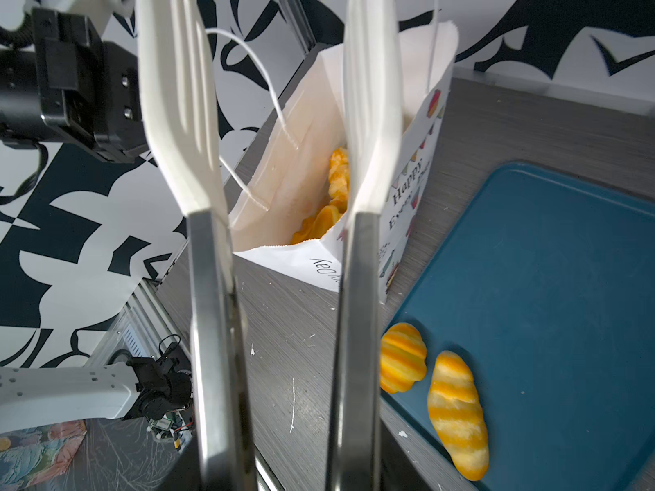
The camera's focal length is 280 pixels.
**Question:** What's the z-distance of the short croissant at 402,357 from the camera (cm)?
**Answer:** 38.0 cm

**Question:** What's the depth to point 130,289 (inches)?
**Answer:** 26.4 in

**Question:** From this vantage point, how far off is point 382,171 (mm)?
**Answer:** 71 mm

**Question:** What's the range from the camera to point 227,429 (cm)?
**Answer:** 5.9 cm

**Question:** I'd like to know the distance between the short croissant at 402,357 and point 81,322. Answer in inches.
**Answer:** 29.2 in

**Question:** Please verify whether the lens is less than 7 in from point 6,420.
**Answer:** No

